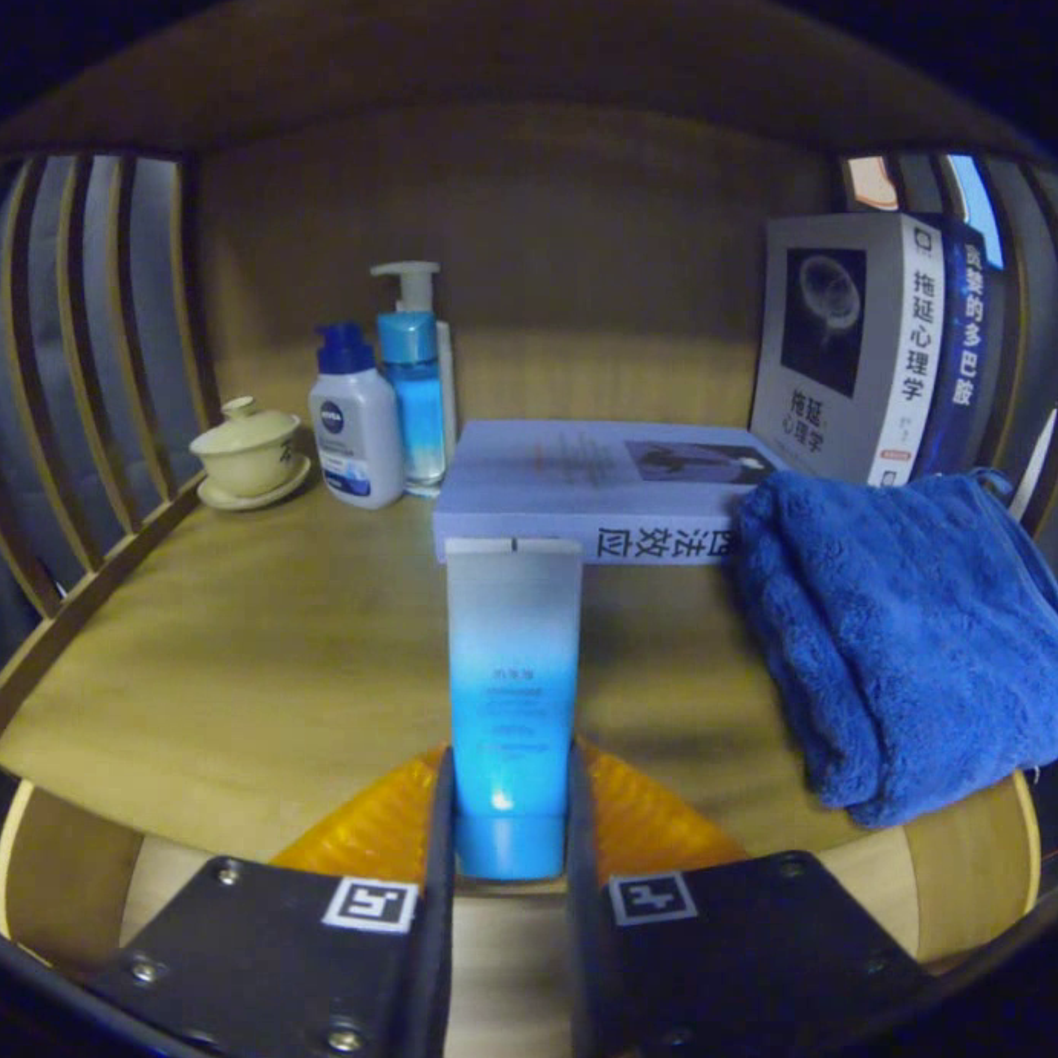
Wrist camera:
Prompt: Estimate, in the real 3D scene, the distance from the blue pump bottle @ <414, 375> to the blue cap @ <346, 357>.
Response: 2 inches.

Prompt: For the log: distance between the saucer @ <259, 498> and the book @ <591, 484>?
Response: 9 inches.

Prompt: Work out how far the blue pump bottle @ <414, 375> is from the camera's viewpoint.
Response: 12 inches.

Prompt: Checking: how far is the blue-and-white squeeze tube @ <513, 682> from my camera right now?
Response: 5 inches.

